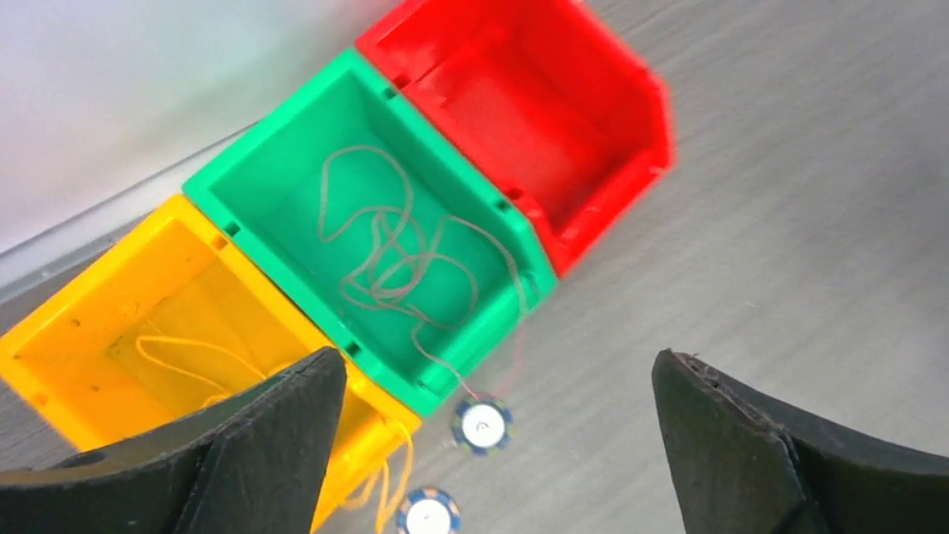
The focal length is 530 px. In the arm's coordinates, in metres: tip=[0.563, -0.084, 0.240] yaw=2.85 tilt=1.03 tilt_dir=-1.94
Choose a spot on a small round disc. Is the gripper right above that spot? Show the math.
Small round disc: pixel (484, 424)
Spot straight below the gripper: (473, 366)
Gap right in the picture ≈ 0.011 m
Gap up in the picture ≈ -0.039 m
Picture right, in the arm's axes = (cos(yaw), sin(yaw)) = (cos(2.85), sin(2.85)) = (-0.958, 0.287)
Picture up, in the arm's axes = (-sin(yaw), cos(yaw)) = (-0.287, -0.958)
Move = gap right * picture right + gap up * picture up = 0.011 * (-0.958, 0.287) + (-0.039) * (-0.287, -0.958) = (0.001, 0.041) m
Goal = tip + move = (0.563, -0.084) + (0.001, 0.041) = (0.564, -0.043) m
Length of the move = sqrt(0.001^2 + 0.041^2) = 0.041 m
Lined up (within 0.02 m)? 0.041 >= 0.02, so no
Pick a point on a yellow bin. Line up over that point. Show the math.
Yellow bin: pixel (85, 274)
Spot straight below the gripper: (473, 366)
Gap right in the picture ≈ -0.196 m
Gap up in the picture ≈ 0.045 m
Picture right, in the arm's axes = (cos(yaw), sin(yaw)) = (cos(2.85), sin(2.85)) = (-0.958, 0.287)
Picture up, in the arm's axes = (-sin(yaw), cos(yaw)) = (-0.287, -0.958)
Move = gap right * picture right + gap up * picture up = -0.196 * (-0.958, 0.287) + 0.045 * (-0.287, -0.958) = (0.175, -0.099) m
Goal = tip + move = (0.563, -0.084) + (0.175, -0.099) = (0.738, -0.183) m
Length of the move = sqrt(0.175^2 + (-0.099)^2) = 0.201 m
Lined up before moving (within 0.02 m)? 0.201 >= 0.02, so no
